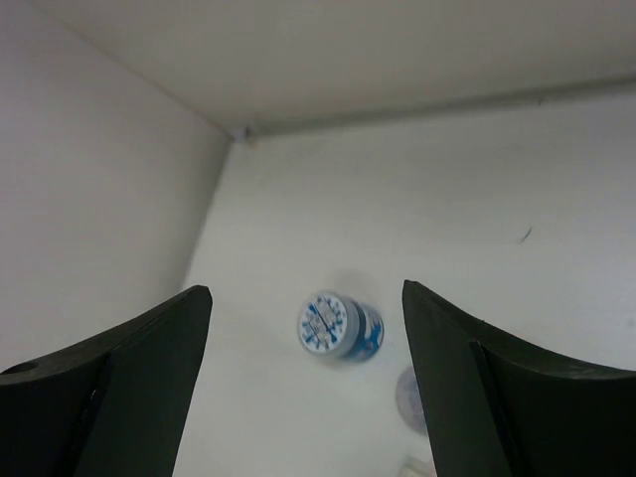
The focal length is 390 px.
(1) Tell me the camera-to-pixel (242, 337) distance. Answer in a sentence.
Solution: Relative to the camera, pixel (242, 337) sits at a depth of 53.6 centimeters.
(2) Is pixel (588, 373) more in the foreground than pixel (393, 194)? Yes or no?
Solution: yes
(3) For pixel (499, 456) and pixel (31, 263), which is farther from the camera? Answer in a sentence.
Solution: Between pixel (499, 456) and pixel (31, 263), the one lying at greater depth is pixel (31, 263).
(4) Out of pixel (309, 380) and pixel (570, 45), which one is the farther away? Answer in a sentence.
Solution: When pixel (309, 380) and pixel (570, 45) are compared by camera distance, the farther is pixel (309, 380).
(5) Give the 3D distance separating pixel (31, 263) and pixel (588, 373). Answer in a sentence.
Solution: The segment joining pixel (31, 263) and pixel (588, 373) has a length of 64.7 centimeters.
